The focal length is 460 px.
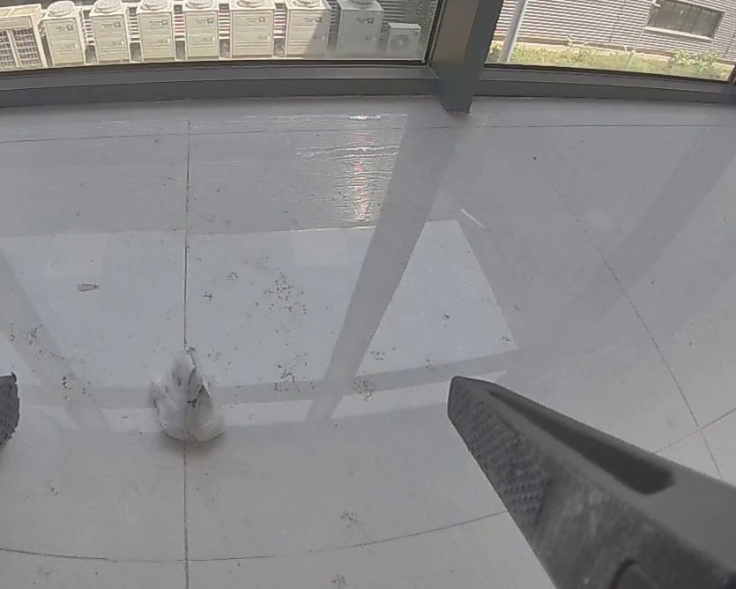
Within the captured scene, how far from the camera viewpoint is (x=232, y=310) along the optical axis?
2.240ft

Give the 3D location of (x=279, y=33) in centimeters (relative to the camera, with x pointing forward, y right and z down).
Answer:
(95.6, -18.9, -61.7)

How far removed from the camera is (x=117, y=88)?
33.39 inches

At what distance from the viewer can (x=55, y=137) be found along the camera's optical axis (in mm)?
770

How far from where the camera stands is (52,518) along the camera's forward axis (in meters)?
0.467

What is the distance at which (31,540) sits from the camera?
1.458 ft

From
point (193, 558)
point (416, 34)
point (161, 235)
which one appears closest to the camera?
point (193, 558)

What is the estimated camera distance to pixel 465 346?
745 mm

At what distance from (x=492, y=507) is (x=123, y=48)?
1146 millimetres

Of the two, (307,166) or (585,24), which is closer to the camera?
(307,166)

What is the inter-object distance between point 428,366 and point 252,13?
2.749 ft

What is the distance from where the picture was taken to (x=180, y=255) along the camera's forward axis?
2.325 feet

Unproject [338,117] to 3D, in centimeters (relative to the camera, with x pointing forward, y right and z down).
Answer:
(99.4, -5.5, -39.7)

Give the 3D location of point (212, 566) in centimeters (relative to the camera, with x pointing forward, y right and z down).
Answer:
(50.2, -15.9, 32.8)

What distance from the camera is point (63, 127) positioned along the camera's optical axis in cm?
79.2

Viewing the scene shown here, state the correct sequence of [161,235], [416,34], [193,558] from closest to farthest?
1. [193,558]
2. [161,235]
3. [416,34]

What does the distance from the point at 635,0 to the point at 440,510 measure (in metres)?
1.436

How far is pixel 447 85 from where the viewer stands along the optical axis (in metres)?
1.091

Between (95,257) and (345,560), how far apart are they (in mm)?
572

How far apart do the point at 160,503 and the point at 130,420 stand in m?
0.117

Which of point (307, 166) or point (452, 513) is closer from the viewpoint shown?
point (452, 513)

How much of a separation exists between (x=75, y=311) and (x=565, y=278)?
84.5 centimetres

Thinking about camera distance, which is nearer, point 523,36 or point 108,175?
point 108,175
